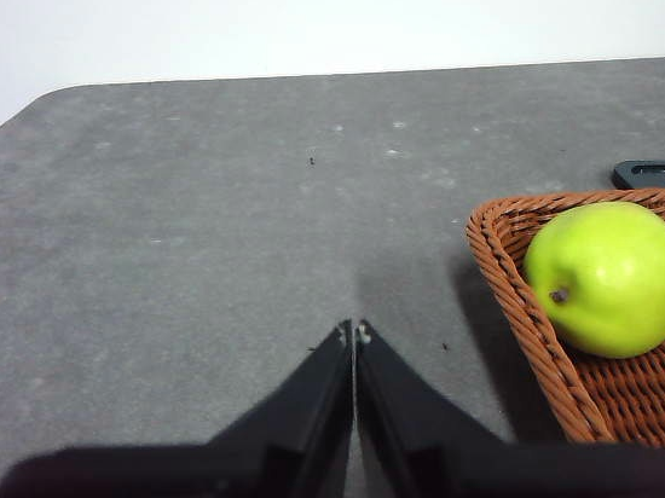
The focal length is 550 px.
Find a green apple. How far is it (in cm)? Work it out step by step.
Position in the image: (606, 264)
Edges: (573, 208), (653, 347)
Size in the image = sqrt((653 - 573)^2 + (347 - 208)^2) = 160 px
Real size ≈ 7.2 cm
Distance from the camera = focal length * real size / size in the image = 550 * 7.2 / 160 = 24.8 cm
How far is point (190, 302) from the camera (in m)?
0.335
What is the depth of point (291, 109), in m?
0.623
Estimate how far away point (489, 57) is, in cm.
73.8
